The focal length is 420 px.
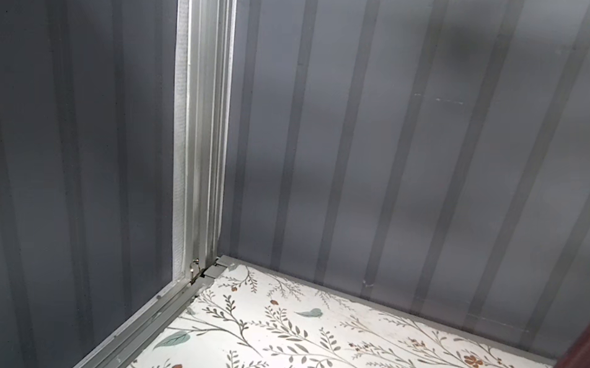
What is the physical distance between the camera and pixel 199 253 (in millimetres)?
495

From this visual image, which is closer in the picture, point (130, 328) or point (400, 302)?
point (130, 328)

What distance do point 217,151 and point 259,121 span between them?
57mm

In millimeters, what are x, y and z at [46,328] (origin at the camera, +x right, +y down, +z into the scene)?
(-200, 109, 310)

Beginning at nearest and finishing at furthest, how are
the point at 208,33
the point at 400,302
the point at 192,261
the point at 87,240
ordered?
the point at 87,240, the point at 208,33, the point at 400,302, the point at 192,261

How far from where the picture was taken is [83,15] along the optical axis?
12.10 inches

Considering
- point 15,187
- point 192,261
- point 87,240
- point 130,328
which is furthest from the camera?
point 192,261

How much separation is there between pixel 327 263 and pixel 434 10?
0.25 meters

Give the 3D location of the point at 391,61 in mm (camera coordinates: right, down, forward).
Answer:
(86, -99, 405)

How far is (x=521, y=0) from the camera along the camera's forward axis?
0.36 meters

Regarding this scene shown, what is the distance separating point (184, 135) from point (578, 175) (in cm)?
37.1

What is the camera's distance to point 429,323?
0.41 m

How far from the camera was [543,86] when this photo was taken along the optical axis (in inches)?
14.75

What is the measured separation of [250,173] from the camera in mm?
479

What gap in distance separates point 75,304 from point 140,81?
0.630ft

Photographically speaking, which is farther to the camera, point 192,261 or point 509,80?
point 192,261

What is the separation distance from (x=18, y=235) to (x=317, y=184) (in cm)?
28.1

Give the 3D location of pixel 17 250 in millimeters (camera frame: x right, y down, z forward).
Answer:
(-196, 44, 279)

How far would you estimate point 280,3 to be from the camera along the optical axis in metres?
0.42

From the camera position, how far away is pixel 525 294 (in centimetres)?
41.6

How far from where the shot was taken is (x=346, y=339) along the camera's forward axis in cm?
36.7
